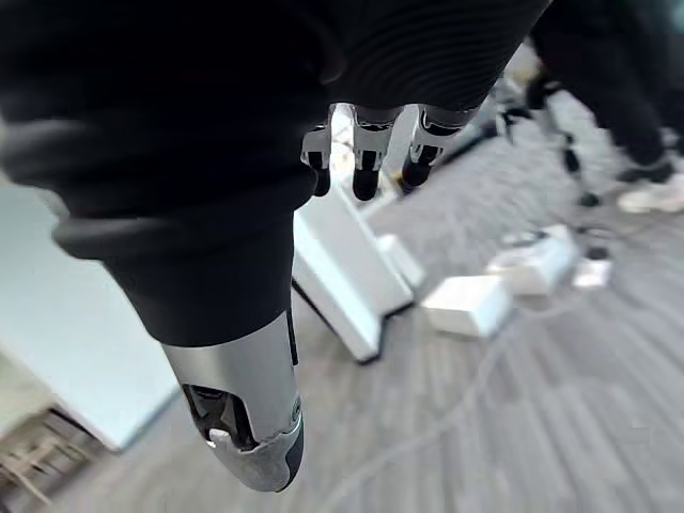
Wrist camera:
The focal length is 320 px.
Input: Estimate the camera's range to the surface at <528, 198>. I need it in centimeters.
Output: ~199.0 centimeters
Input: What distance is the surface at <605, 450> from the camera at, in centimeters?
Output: ~68.1 centimeters
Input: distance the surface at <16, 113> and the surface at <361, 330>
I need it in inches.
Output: ~58.4 inches
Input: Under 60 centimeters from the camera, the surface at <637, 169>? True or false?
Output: false
